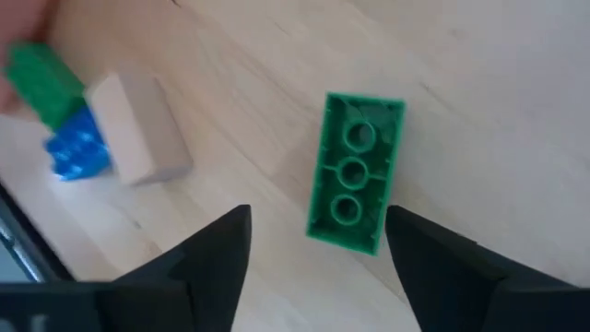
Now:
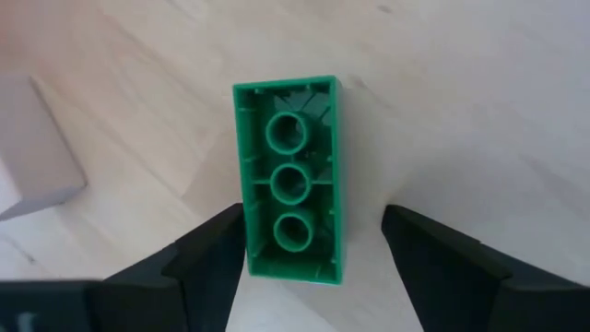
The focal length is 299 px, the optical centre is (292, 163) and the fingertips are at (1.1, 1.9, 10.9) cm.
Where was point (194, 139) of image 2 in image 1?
[285, 130]
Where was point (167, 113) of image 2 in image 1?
[264, 109]
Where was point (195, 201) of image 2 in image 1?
[281, 181]
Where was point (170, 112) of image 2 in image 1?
[267, 108]
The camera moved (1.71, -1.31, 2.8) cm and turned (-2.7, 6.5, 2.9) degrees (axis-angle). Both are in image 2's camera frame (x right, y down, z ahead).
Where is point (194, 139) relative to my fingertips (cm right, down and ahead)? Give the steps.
Same point in image 1: (285, 130)
Lens distortion: small
Corrected for the turn = (285, 130) rotated by (2.7, -6.5, -2.9) degrees = (249, 117)
Shift in x = 249 - 194 = 55 px
Pixels from centre = 249 - 292 = -43 px
Depth = (focal length * move right - pixels from centre * move ahead) / shift = (299 * 1.71 - (-43) * 2.8) / 55 = (511.29 - (-120.4)) / 55 = 631.69 / 55 = 11.5 cm
Right of the camera = (x - centre x) * depth / focal length = (194 - 292) * 11.5 / 299 = -3.8 cm
Down from the camera = (y - centre y) * depth / focal length = (139 - 163) * 11.5 / 299 = -0.9 cm
Offset = (right, down, depth) - fingertips = (-3.8, -0.9, 11.5) - (1.1, 1.9, 10.9) = (-4.9, -2.8, 0.6) cm
Between the fingers? no
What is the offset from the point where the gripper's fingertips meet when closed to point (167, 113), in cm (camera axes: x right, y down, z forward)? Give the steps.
Same point in image 1: (264, 109)
Lens distortion: small
Corrected for the turn = (264, 109) rotated by (2.7, -6.5, -2.9) degrees = (226, 96)
Shift in x = 226 - 167 = 59 px
Pixels from centre = 226 - 292 = -66 px
Depth = (focal length * move right - pixels from centre * move ahead) / shift = (299 * 1.71 - (-66) * 2.8) / 59 = (511.29 - (-184.8)) / 59 = 696.09 / 59 = 11.8 cm
Right of the camera = (x - centre x) * depth / focal length = (167 - 292) * 11.8 / 299 = -4.9 cm
Down from the camera = (y - centre y) * depth / focal length = (113 - 163) * 11.8 / 299 = -2.0 cm
Offset = (right, down, depth) - fingertips = (-4.9, -2.0, 11.8) - (1.1, 1.9, 10.9) = (-6.0, -3.9, 0.9) cm
Between the fingers? no
